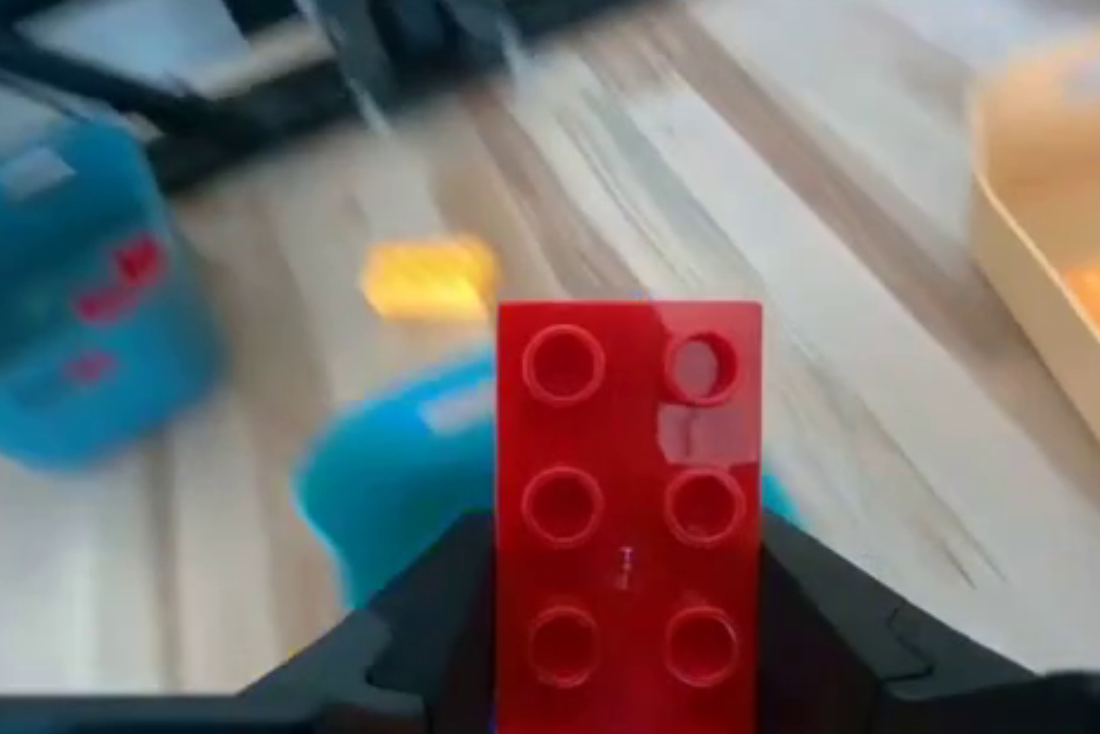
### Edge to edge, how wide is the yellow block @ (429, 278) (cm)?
4.0 centimetres.

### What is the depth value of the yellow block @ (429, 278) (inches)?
15.7 inches.

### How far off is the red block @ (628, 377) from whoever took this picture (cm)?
8.8 centimetres.

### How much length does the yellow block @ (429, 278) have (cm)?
7.2 centimetres.

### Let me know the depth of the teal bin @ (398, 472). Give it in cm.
29.4 centimetres.

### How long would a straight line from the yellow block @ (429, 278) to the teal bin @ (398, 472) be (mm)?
139 millimetres.

